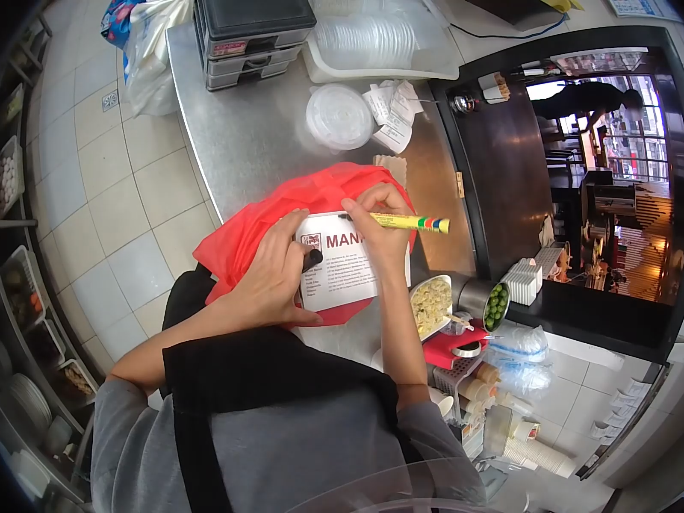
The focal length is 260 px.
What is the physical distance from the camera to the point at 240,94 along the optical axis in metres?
0.396

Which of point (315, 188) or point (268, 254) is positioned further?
point (315, 188)

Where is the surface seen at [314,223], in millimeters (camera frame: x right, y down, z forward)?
(-33, -41, 321)

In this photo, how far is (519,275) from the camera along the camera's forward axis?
2.323 ft

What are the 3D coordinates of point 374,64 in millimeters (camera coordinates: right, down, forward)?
(54, -362, 395)

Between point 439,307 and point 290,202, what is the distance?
42.6cm

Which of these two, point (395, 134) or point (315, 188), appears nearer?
point (315, 188)

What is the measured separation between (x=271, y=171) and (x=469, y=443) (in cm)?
125.0

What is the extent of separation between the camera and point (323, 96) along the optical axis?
0.426 m

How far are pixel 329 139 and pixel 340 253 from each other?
22.8 centimetres

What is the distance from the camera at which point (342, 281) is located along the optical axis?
0.353 m

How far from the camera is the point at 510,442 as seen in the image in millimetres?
818

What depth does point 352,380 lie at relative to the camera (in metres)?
0.263

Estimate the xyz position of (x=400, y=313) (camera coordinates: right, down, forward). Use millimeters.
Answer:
(79, 77, 345)

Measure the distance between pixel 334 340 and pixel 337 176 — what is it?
0.339m

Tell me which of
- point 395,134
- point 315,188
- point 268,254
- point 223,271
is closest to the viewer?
point 268,254

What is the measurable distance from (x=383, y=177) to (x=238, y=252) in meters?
0.255

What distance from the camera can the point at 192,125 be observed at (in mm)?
368

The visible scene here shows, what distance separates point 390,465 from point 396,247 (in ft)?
0.766

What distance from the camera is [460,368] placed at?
2.187 feet

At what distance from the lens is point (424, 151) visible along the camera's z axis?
60.3 centimetres

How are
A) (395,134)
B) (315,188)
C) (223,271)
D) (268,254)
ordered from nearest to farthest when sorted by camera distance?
1. (268,254)
2. (223,271)
3. (315,188)
4. (395,134)

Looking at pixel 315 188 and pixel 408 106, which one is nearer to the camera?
pixel 315 188
